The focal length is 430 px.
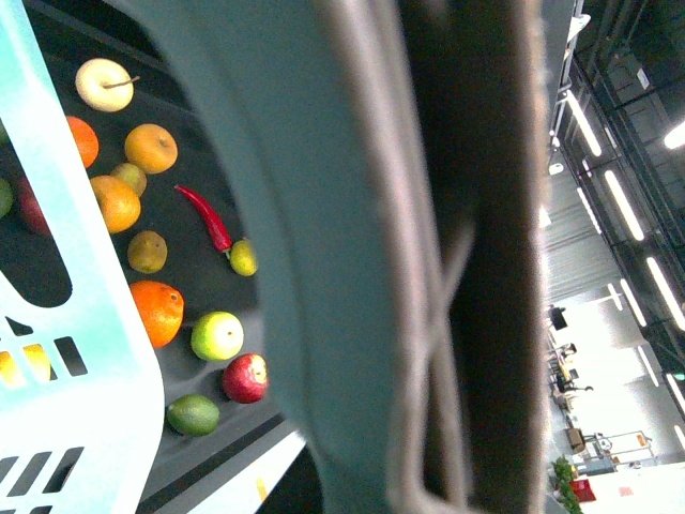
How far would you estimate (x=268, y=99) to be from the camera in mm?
60

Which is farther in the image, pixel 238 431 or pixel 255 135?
pixel 238 431

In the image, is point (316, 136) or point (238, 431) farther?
point (238, 431)

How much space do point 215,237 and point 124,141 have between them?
226 millimetres

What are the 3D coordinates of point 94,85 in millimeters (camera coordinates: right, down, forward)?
(-388, -276, 664)

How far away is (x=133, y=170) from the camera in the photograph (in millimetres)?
667

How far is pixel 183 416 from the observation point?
1.933 ft

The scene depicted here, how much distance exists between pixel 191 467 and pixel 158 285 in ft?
0.870

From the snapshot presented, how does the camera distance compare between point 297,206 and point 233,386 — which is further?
point 233,386

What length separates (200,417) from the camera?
0.599 meters

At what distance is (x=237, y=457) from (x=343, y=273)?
0.692 m

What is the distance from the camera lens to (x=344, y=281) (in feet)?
0.212

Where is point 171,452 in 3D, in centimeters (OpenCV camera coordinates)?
(-23.7, 26.6, 58.9)

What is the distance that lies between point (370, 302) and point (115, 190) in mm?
616

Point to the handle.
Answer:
(428, 269)

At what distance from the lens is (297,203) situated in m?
0.064

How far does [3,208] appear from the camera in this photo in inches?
18.13

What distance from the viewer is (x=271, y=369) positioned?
81 millimetres
